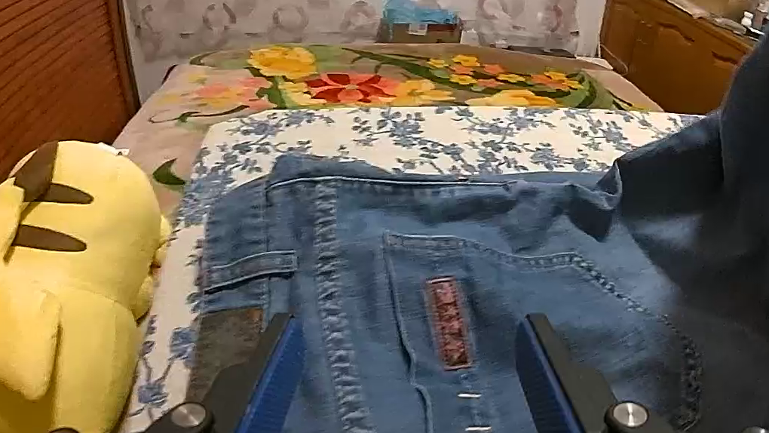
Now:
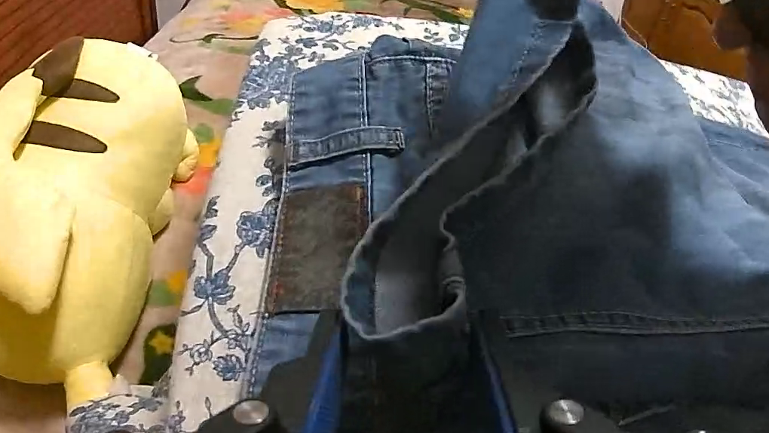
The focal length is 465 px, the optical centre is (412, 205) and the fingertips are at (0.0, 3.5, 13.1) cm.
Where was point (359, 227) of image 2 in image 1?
[254, 346]
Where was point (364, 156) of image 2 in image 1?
[263, 280]
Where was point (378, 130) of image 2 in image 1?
[274, 255]
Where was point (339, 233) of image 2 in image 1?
[239, 351]
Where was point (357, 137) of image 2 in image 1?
[257, 263]
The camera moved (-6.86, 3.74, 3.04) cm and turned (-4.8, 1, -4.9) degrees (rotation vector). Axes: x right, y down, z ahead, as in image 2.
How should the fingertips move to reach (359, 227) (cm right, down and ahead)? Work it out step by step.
In image 1: (254, 346)
Lens distortion: too large to triangulate
Estimated depth ≈ 19.9 cm
Right of the camera = (x - centre x) * depth / focal length = (359 - 412) * 19.9 / 465 = -2.3 cm
Down from the camera = (y - centre y) * depth / focal length = (227 - 205) * 19.9 / 465 = 0.9 cm
Offset = (right, down, depth) - fingertips = (-2.3, 0.9, 19.9) - (0.0, 3.5, 13.1) = (-2.3, -2.6, 6.8) cm
Would the fingertips close on that exact spot? no
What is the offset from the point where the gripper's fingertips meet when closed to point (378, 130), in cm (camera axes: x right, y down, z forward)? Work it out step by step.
In image 1: (274, 255)
Lens distortion: small
Without the rotation = (274, 255) rotated by (4.8, -1, 4.9) degrees = (264, 204)
Shift in x = 264 - 378 = -114 px
Pixels from centre = 264 - 412 = -148 px
Depth = (focal length * move right - pixels from centre * move ahead) / shift = (465 * (-6.86) - (-148) * 3.04) / (-114) = (-3189.9 - (-449.92)) / (-114) = -2739.98 / (-114) = 24.0 cm
Right of the camera = (x - centre x) * depth / focal length = (378 - 412) * 24.0 / 465 = -1.8 cm
Down from the camera = (y - centre y) * depth / focal length = (130 - 205) * 24.0 / 465 = -3.9 cm
Offset = (right, down, depth) - fingertips = (-1.8, -3.9, 24.0) - (0.0, 3.5, 13.1) = (-1.8, -7.4, 10.9) cm
Would the fingertips close on that exact spot? no
